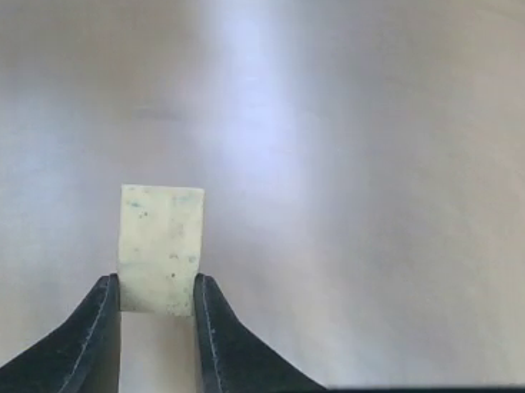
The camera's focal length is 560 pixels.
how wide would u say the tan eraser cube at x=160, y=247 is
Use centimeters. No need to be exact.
I'd put it at 2 centimeters.
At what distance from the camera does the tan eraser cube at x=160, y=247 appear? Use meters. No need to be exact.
The depth is 0.15 meters.
